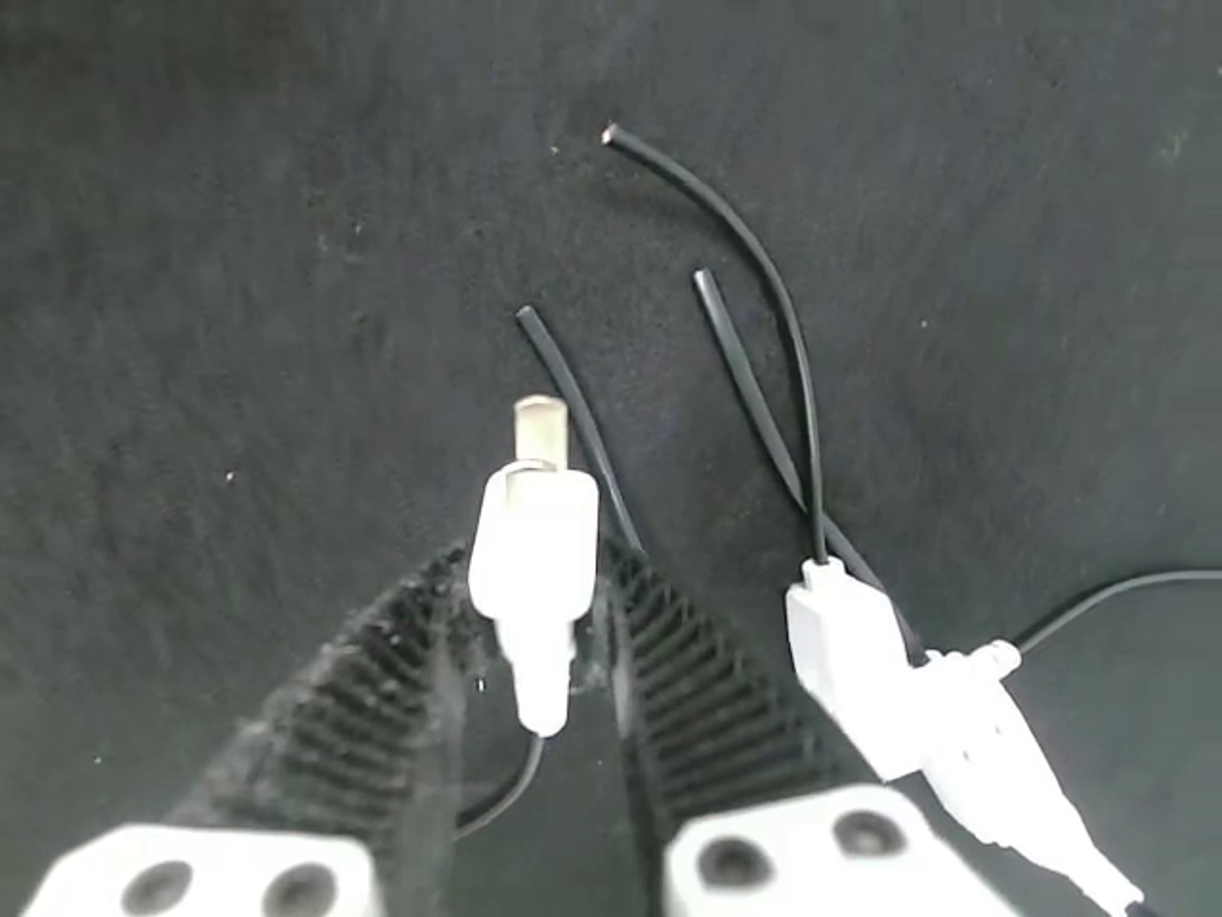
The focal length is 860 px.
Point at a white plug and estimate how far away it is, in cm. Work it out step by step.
Pixel: (533, 543)
Edge pixels: (473, 554), (595, 575)
Size in pixels = √((595 − 473)² + (575 − 554)²) = 124 px
True size ≈ 1.7 cm
Depth = focal length × true size ÷ size in pixels = 860 × 1.7 ÷ 124 = 11.8 cm
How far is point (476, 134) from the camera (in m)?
0.19
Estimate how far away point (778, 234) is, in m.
0.21
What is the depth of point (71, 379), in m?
0.18
